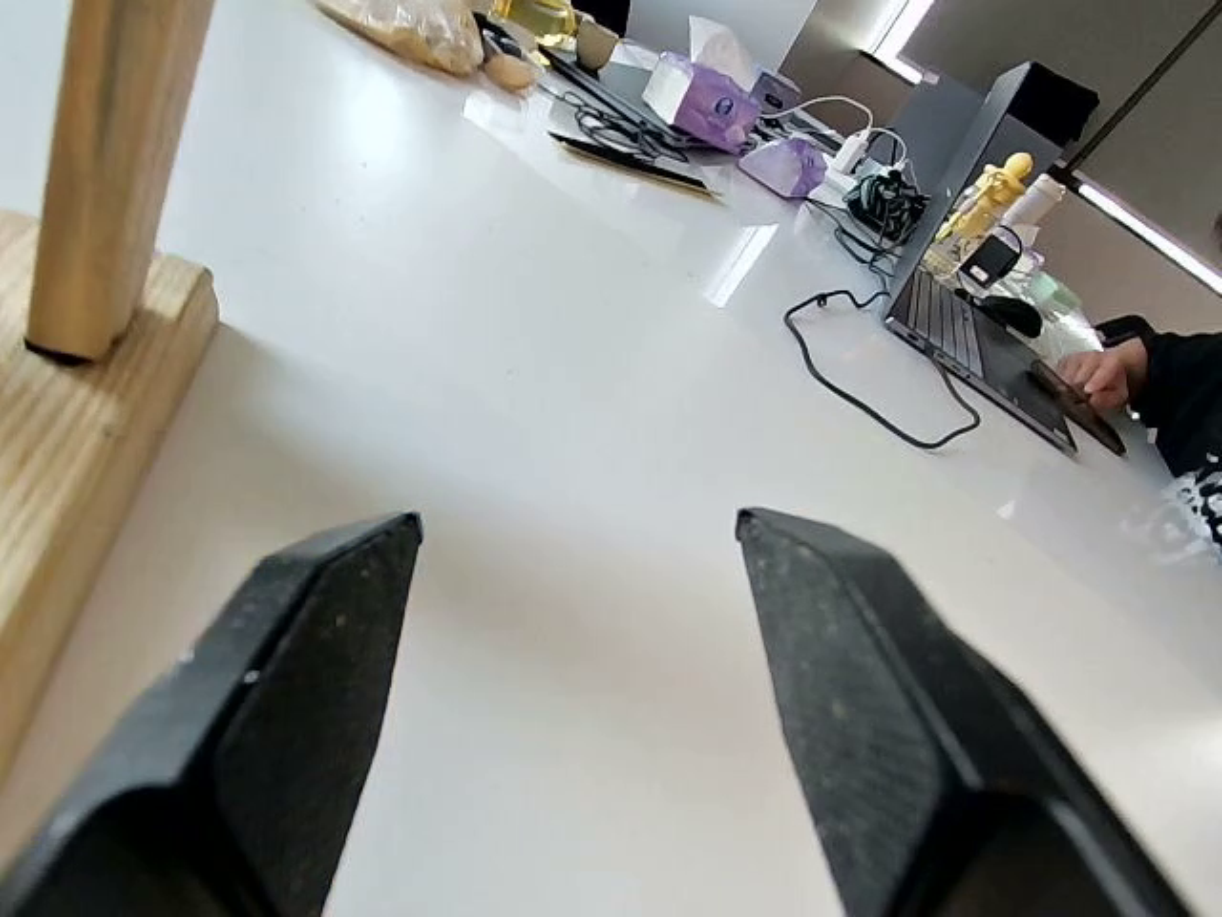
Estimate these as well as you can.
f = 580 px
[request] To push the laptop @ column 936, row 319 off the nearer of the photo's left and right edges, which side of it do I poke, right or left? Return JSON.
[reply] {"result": "left"}
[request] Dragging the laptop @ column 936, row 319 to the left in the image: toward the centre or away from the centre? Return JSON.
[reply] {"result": "toward the centre"}
